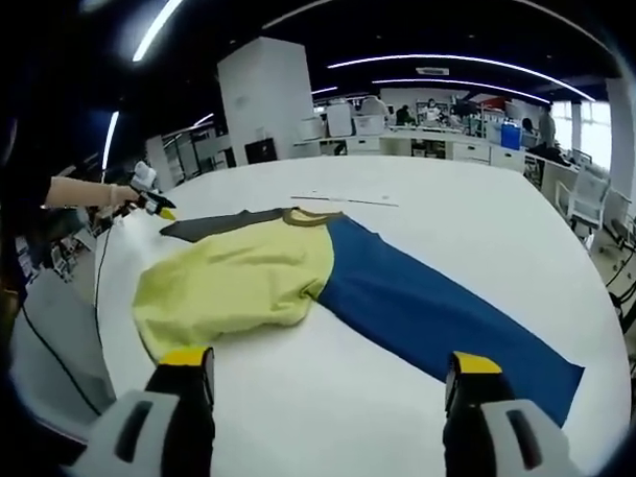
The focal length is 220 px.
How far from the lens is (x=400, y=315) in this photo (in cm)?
19.6

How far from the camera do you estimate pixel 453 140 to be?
1714 mm

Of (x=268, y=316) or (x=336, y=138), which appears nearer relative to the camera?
(x=268, y=316)

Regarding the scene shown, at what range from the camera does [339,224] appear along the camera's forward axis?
0.380 meters

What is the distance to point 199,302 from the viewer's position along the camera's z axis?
0.257m

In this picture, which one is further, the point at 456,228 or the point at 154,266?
the point at 456,228

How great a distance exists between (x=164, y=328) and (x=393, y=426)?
241mm

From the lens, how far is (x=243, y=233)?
425mm

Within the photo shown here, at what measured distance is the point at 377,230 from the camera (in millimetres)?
359

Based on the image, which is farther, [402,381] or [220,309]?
[220,309]

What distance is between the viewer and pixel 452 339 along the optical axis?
157 mm

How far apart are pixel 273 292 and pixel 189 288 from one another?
14.8 cm

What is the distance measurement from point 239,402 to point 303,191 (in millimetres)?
549

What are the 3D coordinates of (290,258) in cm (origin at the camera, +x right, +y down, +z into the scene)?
(-3.9, 2.8, 31.3)

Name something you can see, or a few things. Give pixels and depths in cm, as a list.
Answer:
- table (484, 234): 29.2 cm
- yellow garment (241, 281): 28.7 cm
- blue template (441, 317): 18.1 cm

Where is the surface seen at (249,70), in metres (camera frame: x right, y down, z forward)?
(-1.004, -2.406, 2.352)

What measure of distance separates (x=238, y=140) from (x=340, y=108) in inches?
65.41

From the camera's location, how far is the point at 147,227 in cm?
69.0
